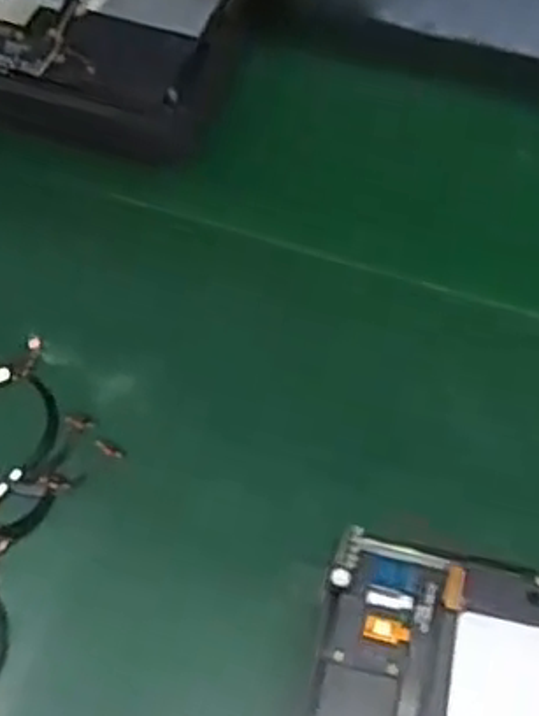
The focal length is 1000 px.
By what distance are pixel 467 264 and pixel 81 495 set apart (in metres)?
0.190

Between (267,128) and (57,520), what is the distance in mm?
191

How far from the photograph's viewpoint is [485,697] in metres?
0.313

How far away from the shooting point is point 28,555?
0.323 meters

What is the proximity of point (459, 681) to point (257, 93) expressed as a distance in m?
0.255

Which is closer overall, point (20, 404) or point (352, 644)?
point (352, 644)

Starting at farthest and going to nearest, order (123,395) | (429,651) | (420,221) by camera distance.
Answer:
(420,221)
(123,395)
(429,651)

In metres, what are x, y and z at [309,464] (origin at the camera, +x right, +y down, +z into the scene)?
(0.014, 0.036, 0.351)

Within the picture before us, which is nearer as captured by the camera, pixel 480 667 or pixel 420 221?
pixel 480 667

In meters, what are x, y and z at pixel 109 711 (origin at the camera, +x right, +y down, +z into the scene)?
(-0.047, 0.104, 0.306)

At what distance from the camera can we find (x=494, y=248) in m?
0.427

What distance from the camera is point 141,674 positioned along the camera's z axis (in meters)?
0.311

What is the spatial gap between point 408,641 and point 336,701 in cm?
2.5

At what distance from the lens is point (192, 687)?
1.032 ft

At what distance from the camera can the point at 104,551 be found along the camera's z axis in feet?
1.060

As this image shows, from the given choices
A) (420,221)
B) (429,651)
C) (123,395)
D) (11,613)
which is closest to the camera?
(429,651)

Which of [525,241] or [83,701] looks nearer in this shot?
[83,701]

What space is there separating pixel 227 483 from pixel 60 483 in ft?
0.180

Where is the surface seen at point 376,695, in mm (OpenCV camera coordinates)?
(29, 91, 280)

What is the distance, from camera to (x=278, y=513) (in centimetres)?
33.7

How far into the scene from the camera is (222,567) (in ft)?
1.070

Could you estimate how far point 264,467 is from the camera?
344 mm

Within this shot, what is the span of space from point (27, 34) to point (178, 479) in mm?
201
